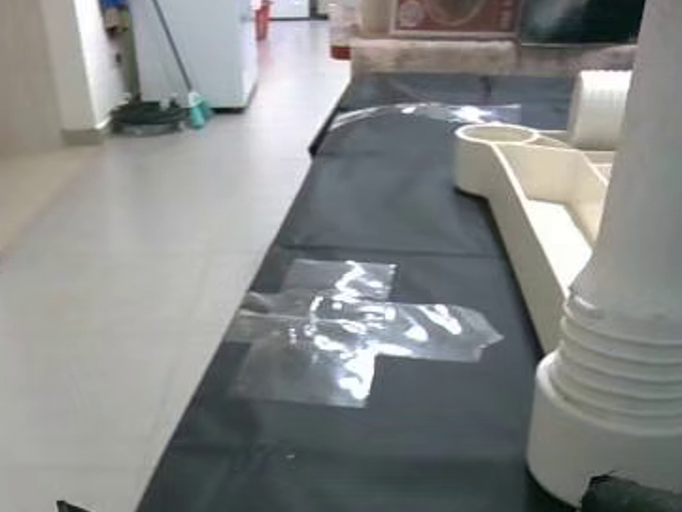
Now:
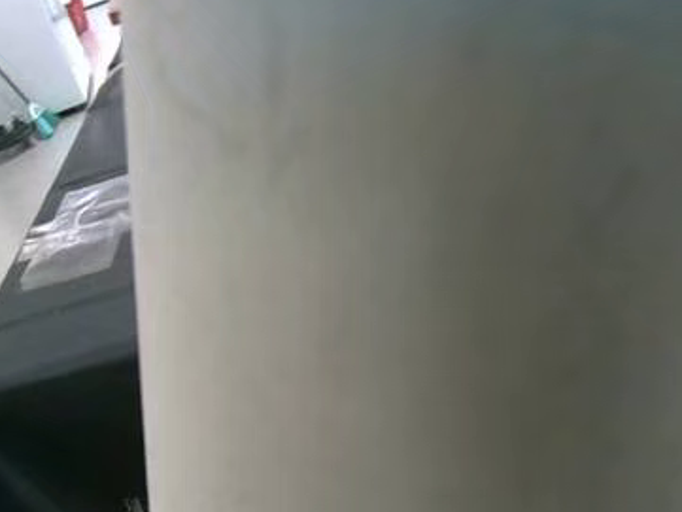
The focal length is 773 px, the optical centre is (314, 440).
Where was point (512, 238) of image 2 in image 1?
out of view
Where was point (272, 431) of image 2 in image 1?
out of view
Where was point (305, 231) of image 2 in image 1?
out of view
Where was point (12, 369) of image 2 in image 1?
out of view
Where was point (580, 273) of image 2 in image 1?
out of view
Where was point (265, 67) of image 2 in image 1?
out of view
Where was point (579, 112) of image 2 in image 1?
out of view
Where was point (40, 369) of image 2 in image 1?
out of view
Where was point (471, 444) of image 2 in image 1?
out of view
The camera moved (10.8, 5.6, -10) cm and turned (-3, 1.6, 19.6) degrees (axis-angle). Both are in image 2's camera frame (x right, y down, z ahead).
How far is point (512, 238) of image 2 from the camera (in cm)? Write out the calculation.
Match in image 1: out of view, so can't triangulate
Depth by eye ≈ 5.1 cm
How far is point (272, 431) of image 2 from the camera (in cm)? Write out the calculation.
Match in image 1: out of view, so can't triangulate
Depth by eye ≈ 5.8 cm
